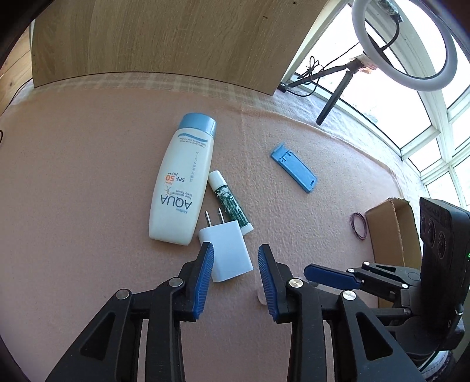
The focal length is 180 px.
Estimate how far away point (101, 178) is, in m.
0.146
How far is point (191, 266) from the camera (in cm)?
9.2
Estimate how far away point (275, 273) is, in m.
0.085
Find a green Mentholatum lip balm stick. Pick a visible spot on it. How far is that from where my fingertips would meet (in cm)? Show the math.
Where the fingertips would meet: at (236, 247), depth ~ 13.1 cm
Green Mentholatum lip balm stick: at (232, 208), depth ~ 17.0 cm
Ahead = object depth - fingertip depth = 17.0 - 13.1 = 3.9 cm
Right of the fingertips ~ -0.3 cm
Down from the fingertips ~ -2.7 cm
Distance = sqrt(ahead**2 + right**2 + down**2) = sqrt(3.9**2 + (-0.3)**2 + (-2.7)**2) = 4.8 cm
